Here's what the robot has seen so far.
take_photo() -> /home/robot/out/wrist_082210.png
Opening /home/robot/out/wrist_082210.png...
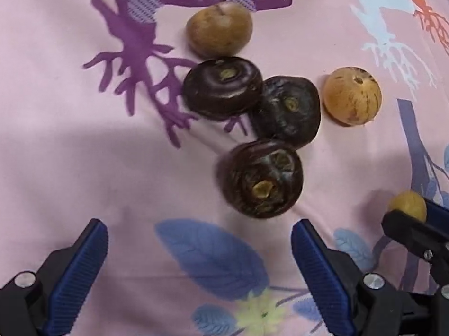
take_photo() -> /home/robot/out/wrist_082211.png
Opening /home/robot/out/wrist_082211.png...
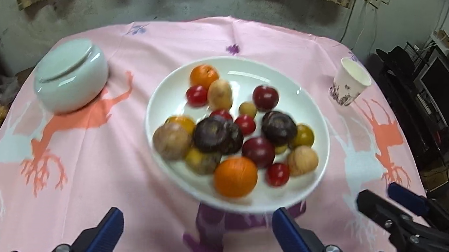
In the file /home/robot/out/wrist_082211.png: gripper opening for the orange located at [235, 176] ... 4.7 centimetres
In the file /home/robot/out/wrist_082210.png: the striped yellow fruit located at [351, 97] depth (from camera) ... 16.7 centimetres
